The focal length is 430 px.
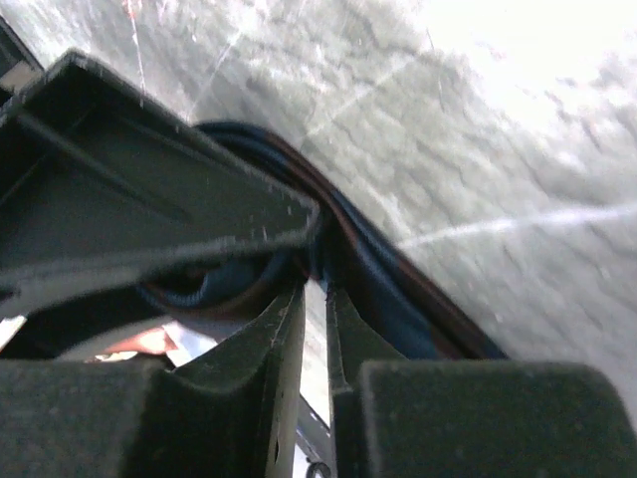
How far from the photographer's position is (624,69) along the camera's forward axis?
2.34 inches

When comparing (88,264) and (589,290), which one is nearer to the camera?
(589,290)

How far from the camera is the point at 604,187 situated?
7.0cm

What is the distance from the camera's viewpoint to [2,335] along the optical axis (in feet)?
0.47

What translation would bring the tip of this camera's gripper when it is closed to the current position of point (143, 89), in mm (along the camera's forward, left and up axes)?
(61, 83, 91)

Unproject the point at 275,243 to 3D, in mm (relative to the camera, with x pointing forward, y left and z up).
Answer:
(120, 12, -1)

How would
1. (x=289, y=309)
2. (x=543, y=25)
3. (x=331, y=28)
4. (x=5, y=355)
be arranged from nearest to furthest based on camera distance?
(x=543, y=25), (x=331, y=28), (x=289, y=309), (x=5, y=355)

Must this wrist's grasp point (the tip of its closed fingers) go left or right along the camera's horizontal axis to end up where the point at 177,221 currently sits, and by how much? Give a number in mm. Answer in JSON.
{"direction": "left", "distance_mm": 37}

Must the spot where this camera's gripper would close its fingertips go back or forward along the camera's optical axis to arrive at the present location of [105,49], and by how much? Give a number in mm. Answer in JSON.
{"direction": "forward", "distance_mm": 72}

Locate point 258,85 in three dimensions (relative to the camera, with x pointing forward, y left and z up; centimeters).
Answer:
(13.3, 1.8, 4.7)

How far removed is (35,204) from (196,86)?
0.08m

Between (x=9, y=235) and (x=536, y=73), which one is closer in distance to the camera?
(x=536, y=73)

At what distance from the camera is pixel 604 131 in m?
0.07

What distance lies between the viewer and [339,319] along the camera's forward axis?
107mm

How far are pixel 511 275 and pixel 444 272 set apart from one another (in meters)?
0.02

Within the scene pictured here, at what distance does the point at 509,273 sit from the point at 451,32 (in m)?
0.05

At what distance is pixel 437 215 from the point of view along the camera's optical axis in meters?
0.10

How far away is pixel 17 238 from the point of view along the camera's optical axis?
0.11 metres

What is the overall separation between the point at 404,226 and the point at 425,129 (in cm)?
3.1

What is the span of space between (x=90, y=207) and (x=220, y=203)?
1.35 inches

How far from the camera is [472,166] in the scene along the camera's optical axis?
8.9 cm

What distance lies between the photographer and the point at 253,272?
5.61 inches

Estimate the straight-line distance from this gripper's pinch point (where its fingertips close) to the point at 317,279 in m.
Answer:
0.006

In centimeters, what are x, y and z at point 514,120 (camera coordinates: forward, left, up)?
(7.6, -3.5, 2.1)

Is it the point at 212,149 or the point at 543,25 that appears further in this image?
the point at 212,149

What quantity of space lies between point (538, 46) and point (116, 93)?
106 millimetres

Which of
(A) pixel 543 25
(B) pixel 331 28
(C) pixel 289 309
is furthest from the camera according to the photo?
(C) pixel 289 309
